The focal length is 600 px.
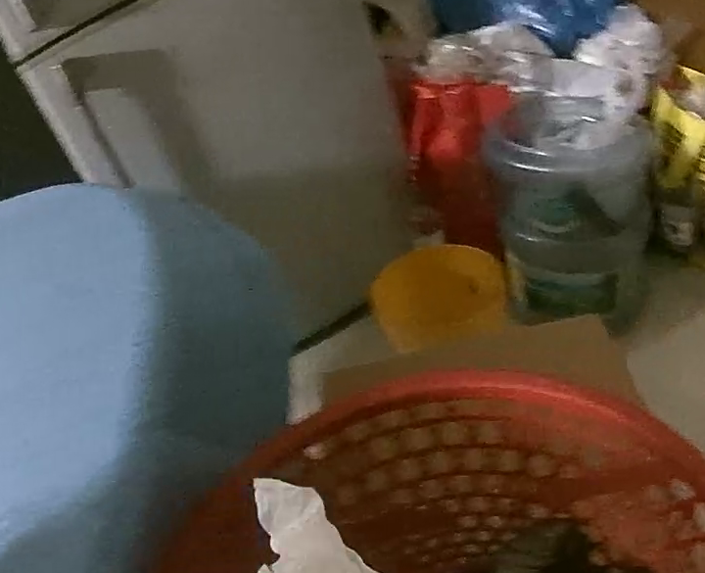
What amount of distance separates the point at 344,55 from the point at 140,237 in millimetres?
683

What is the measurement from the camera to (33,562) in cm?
18.0

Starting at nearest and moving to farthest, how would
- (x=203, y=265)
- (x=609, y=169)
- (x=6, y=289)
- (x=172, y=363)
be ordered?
(x=172, y=363)
(x=203, y=265)
(x=6, y=289)
(x=609, y=169)

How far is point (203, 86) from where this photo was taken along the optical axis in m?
0.841

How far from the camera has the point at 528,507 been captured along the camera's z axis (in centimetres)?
27.0

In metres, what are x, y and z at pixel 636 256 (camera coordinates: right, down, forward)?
(0.451, -0.071, 0.898)

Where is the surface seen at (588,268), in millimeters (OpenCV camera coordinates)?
(359, -41, 882)

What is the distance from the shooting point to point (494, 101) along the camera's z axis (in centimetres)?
96.8

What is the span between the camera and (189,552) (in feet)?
0.689

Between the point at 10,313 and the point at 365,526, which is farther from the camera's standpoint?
the point at 10,313

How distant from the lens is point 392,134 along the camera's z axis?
1.039 meters

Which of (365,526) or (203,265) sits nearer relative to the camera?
(365,526)

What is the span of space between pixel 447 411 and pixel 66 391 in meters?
0.176

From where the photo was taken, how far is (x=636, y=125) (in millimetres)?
839

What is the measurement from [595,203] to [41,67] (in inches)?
31.06

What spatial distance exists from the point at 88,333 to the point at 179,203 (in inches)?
6.47

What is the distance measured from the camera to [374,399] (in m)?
0.260

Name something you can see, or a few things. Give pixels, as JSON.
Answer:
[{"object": "red plastic mesh basket", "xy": [702, 475]}]
